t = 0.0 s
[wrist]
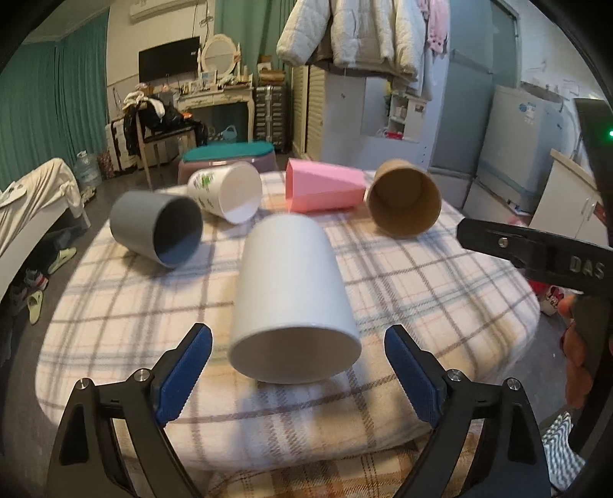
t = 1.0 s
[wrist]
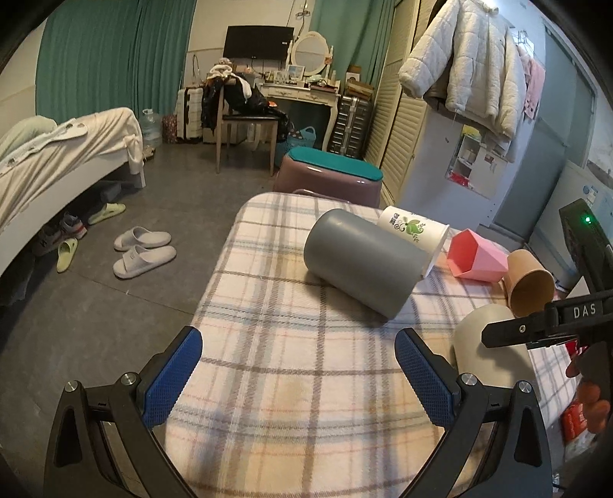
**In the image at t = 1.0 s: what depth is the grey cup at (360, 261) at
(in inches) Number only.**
7.2

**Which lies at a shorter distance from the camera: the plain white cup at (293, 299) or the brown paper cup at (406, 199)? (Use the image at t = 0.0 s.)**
plain white cup

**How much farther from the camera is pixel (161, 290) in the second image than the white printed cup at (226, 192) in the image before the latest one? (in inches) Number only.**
21.1

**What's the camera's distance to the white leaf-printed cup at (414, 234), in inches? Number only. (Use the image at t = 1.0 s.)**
9.4

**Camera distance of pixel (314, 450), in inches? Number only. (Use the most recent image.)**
4.6

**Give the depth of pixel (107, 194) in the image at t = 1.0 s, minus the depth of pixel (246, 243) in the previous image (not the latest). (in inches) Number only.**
37.6

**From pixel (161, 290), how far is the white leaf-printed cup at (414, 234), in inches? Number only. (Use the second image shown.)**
33.5

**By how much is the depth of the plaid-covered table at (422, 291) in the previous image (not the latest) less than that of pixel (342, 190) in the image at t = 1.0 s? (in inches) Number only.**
17.3

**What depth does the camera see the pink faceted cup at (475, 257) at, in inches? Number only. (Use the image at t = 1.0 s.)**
9.4

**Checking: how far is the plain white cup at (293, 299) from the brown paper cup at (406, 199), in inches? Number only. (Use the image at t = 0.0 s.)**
10.8

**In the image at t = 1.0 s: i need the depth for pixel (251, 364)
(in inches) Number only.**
6.2

